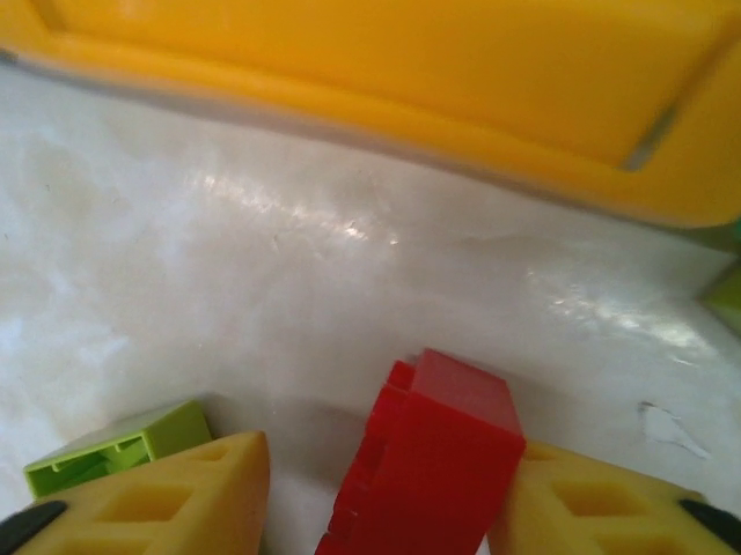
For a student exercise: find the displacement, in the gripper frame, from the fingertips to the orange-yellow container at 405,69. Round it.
right: 0.00 metres, up: 0.07 metres, back: 0.00 metres

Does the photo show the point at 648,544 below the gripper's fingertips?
yes

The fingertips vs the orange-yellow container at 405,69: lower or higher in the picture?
lower

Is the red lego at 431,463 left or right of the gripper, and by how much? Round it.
right: 0.01 metres

